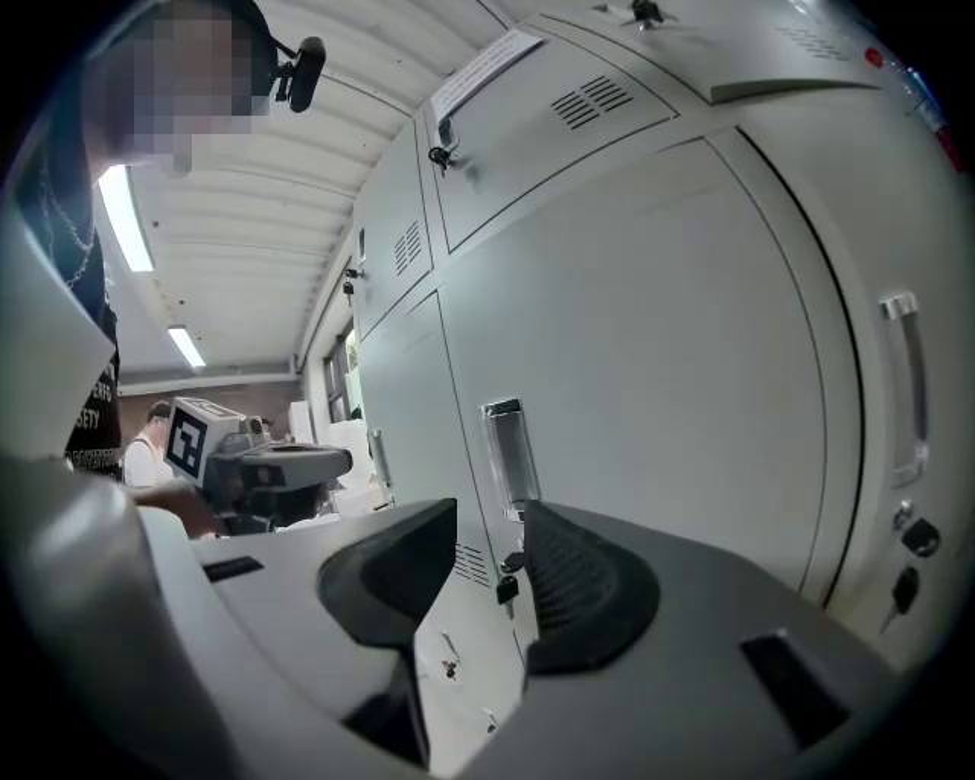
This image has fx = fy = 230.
Q: What's the distance from my viewpoint to the handle? No need to be exact.
A: 199 millimeters
Q: Sanity check: how long is the handle really? No need to be exact.
A: 108 millimeters
